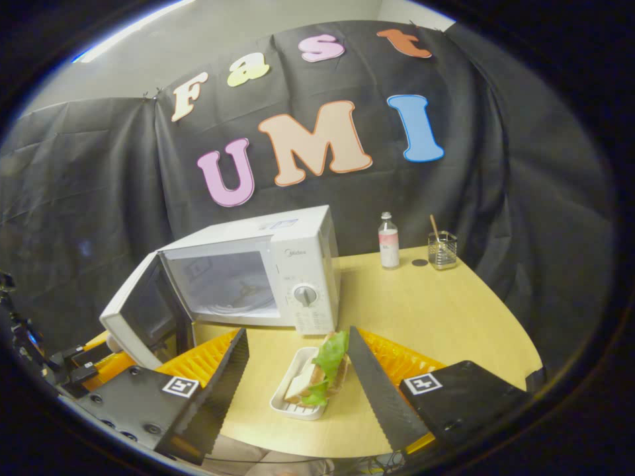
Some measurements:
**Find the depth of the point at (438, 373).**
64 millimeters

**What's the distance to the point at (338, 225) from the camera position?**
763 millimeters

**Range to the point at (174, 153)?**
792 millimeters

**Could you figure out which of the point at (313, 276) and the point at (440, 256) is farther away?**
the point at (440, 256)

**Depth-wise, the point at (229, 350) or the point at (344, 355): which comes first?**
the point at (229, 350)

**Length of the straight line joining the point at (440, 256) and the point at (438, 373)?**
567 millimeters

